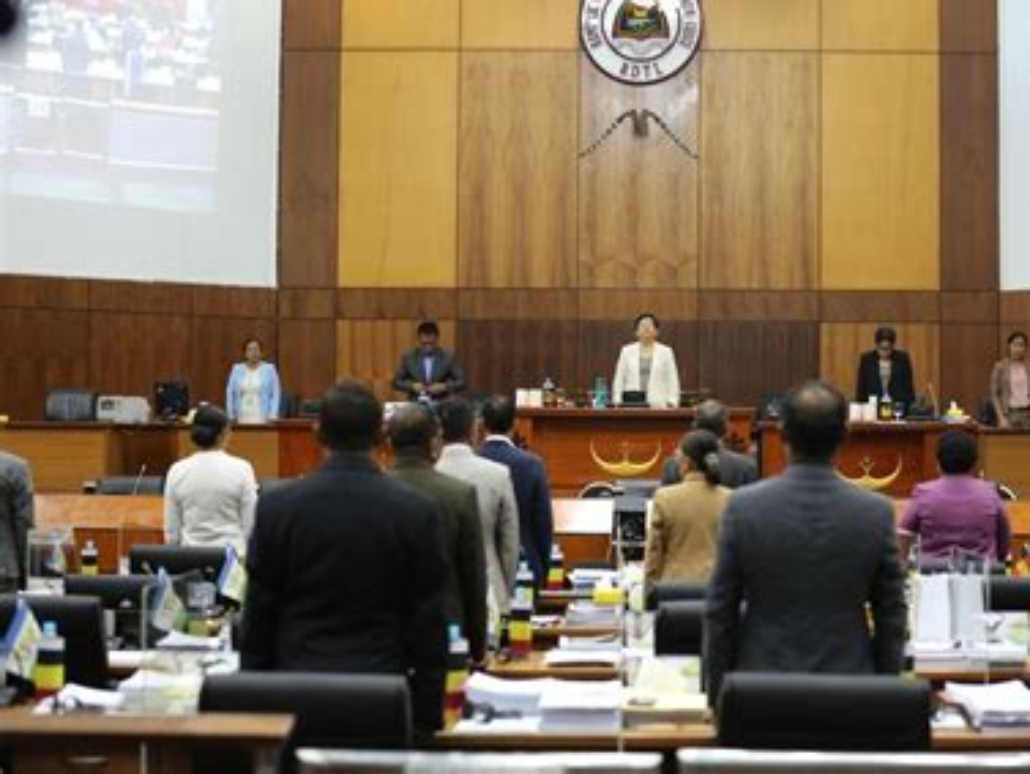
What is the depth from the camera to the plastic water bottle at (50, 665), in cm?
434.0
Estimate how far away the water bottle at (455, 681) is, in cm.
436.3
